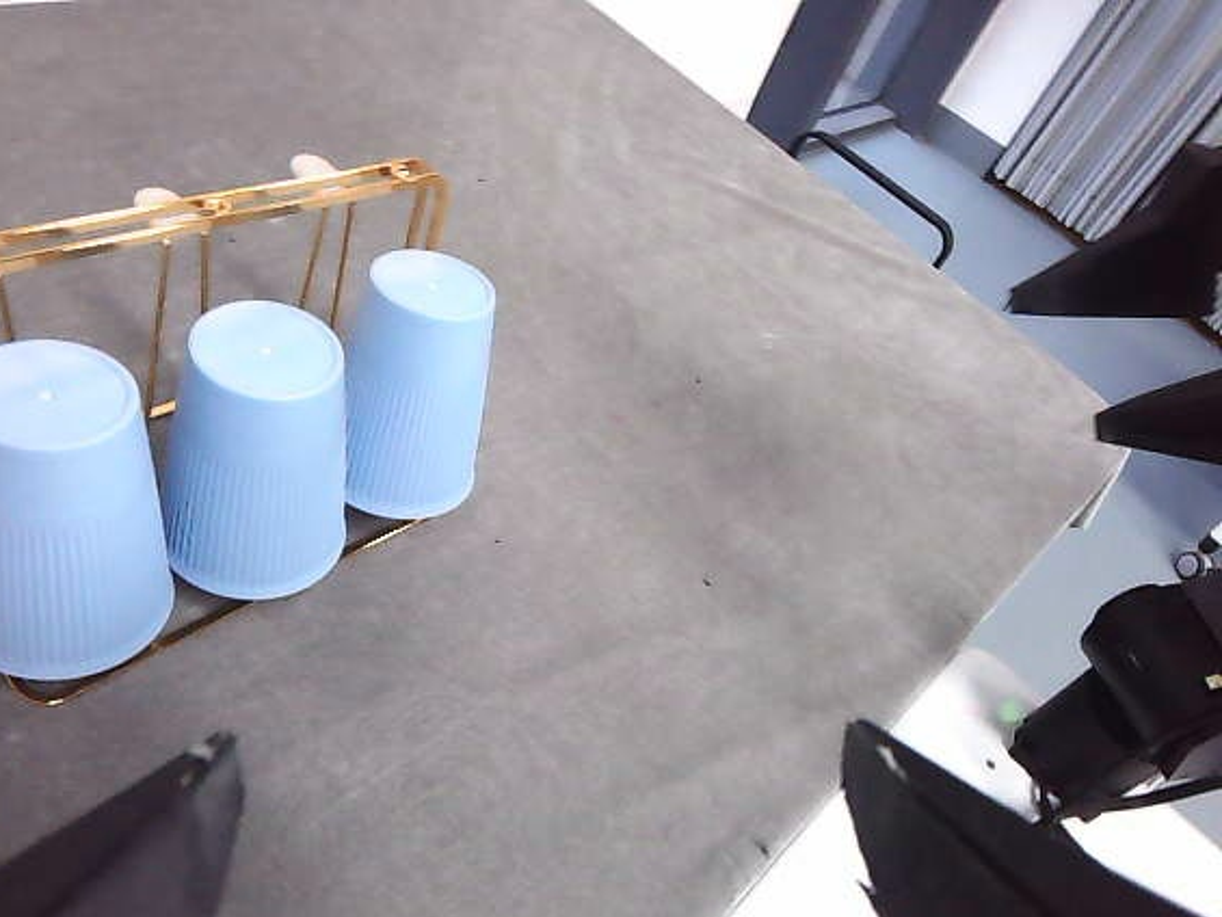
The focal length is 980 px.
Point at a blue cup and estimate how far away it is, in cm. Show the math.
Location: (57, 567)
Endpoints: (57, 340), (57, 678)
Apparent size = 678 - 340 = 338 px
Real size ≈ 12.7 cm
Depth = focal length · real size / apparent size = 980 · 12.7 / 338 = 36.8 cm
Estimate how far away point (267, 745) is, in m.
0.432
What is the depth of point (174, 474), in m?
0.395
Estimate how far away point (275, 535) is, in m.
0.405
